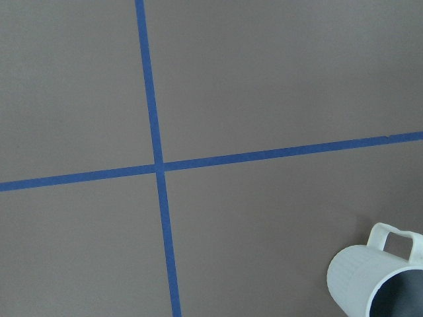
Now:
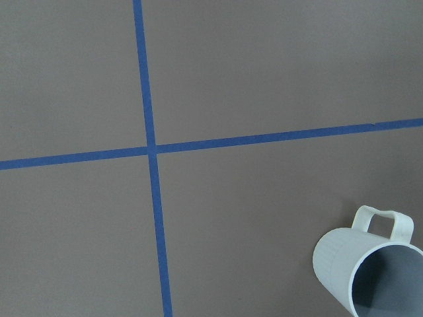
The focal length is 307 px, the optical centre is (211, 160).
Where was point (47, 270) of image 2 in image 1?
[56, 291]
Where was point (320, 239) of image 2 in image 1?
[335, 257]
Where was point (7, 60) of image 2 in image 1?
[13, 80]
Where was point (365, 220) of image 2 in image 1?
[381, 238]
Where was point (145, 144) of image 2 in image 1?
[153, 162]
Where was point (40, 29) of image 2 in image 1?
[45, 47]
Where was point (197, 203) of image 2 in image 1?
[207, 221]
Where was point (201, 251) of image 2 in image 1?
[211, 271]
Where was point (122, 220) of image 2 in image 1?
[131, 240]
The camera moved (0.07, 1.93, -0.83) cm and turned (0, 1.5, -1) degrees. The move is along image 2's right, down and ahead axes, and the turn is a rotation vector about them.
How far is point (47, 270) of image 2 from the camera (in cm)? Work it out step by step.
Match in image 1: (56, 291)
Lens distortion: small
Without the rotation = (56, 291) rotated by (0, -1.5, 1) degrees = (43, 290)
Parallax in y = 290 − 270 = 20 px
Pixels from centre = 290 − 160 = 130 px
Depth = (focal length × move down − pixels from centre × move ahead) ÷ parallax = (307 × 1.93 − 130 × (-0.83)) ÷ 20 = (592.51 − (-107.9)) ÷ 20 = 700.41 ÷ 20 = 35.0 cm
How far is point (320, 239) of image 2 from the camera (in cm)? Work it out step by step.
Match in image 1: (335, 257)
Lens distortion: small
Without the rotation = (335, 257) rotated by (0, -1.5, 1) degrees = (324, 258)
Parallax in y = 258 − 239 = 19 px
Pixels from centre = 258 − 160 = 98 px
Depth = (focal length × move down − pixels from centre × move ahead) ÷ parallax = (307 × 1.93 − 98 × (-0.83)) ÷ 19 = (592.51 − (-81.34)) ÷ 19 = 673.85 ÷ 19 = 35.5 cm
